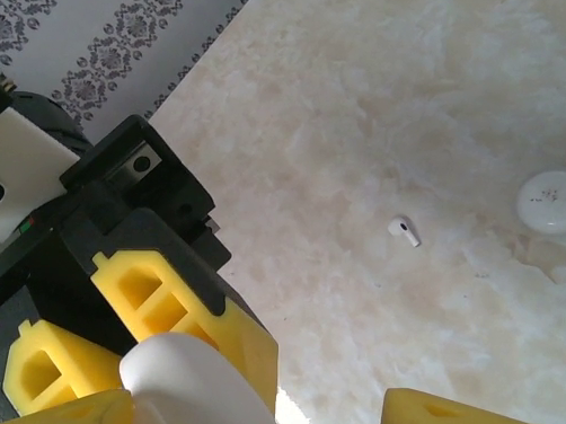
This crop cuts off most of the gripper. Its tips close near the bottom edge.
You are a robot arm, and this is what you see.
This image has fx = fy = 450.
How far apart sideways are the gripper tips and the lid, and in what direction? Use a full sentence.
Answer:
The lateral offset of the lid from the gripper fingertips is 1.0 centimetres left.
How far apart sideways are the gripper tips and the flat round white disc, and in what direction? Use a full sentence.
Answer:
The lateral offset of the flat round white disc from the gripper fingertips is 22.2 centimetres right.
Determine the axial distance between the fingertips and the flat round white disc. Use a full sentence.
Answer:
In the gripper's forward direction, the gap from the tips to the flat round white disc measures 23.8 centimetres.
